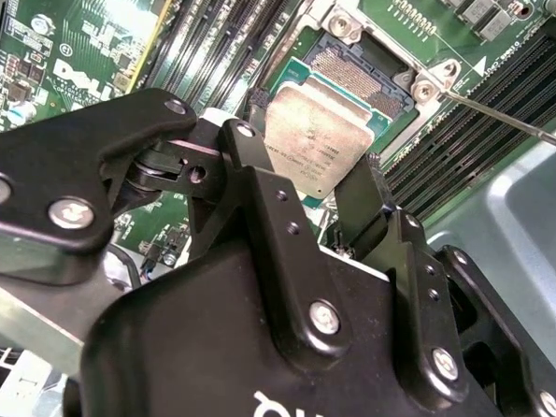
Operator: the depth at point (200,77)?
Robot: That's 16.1 cm.
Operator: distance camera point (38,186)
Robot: About 6.3 cm.
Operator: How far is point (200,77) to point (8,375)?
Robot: It comes to 20.2 cm.
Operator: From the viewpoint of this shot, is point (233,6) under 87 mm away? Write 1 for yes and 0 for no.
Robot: 0
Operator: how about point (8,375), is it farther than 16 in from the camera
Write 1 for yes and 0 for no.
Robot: 0
